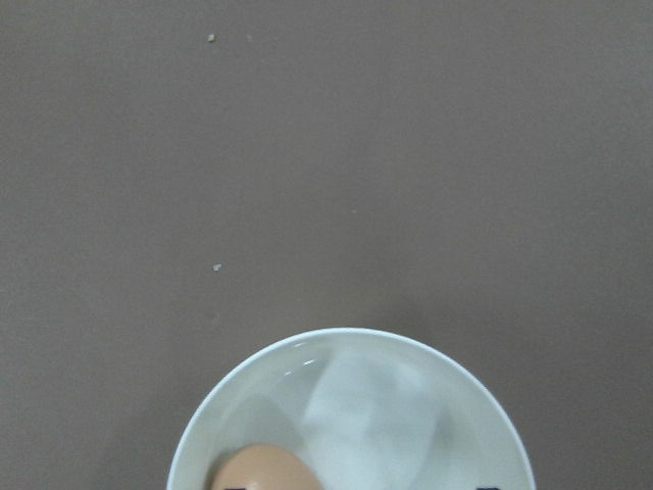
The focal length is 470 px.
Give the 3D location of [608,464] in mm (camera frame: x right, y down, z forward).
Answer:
(120, 93, 202)

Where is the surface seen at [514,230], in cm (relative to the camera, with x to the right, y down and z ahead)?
(8.2, -0.8, 20.7)

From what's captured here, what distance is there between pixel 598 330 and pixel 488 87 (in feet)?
0.382

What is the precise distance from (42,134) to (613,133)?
0.251m

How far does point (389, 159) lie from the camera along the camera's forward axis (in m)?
0.208

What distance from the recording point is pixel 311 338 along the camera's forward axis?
17.3 centimetres

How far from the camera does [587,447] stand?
20.2 centimetres

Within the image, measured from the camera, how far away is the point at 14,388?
0.650ft

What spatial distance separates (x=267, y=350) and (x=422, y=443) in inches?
3.14

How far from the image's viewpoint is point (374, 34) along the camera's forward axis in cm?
21.1

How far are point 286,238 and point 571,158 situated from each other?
0.429 feet

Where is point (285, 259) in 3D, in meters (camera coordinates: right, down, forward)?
(-0.018, 0.005, 0.204)

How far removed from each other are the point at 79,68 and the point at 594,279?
24.3 centimetres

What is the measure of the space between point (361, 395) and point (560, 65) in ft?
0.558

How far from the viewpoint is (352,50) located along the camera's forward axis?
0.210 metres

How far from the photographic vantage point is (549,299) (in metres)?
0.205

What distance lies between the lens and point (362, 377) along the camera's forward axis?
0.200 metres

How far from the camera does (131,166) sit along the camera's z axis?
8.07 inches
